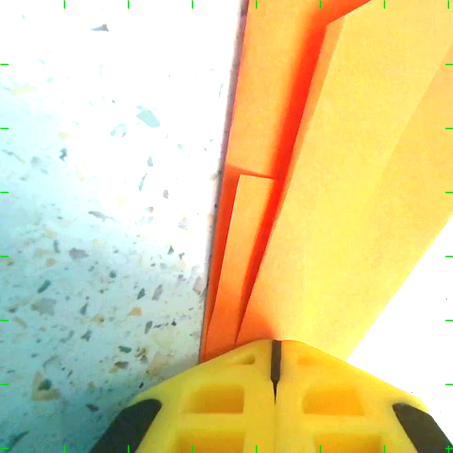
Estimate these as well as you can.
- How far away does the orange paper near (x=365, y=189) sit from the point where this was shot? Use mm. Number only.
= 96
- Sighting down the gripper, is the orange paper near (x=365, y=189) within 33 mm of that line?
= no
